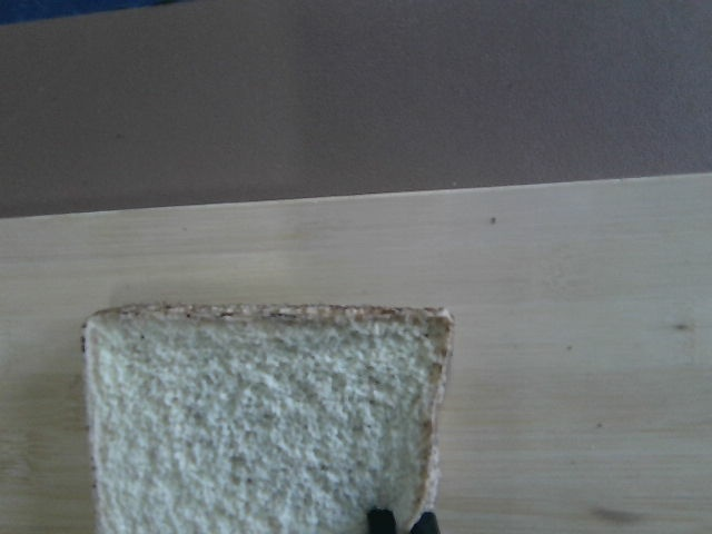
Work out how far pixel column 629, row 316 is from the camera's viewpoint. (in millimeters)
~151 millimeters
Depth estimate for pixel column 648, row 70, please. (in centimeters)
~16.3 centimeters
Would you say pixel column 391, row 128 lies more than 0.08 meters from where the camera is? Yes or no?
yes
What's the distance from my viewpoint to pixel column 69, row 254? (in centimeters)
~17.5 centimeters
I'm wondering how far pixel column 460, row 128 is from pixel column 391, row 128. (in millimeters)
~23 millimeters
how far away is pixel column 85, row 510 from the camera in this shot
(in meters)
~0.174 meters
